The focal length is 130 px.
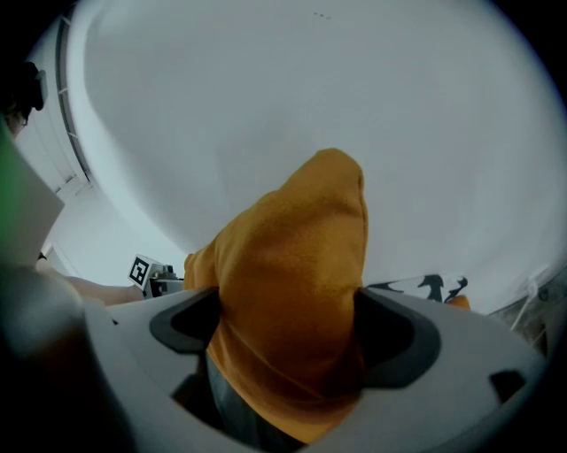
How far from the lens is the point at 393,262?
0.117 metres

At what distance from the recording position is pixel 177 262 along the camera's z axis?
19.08 inches
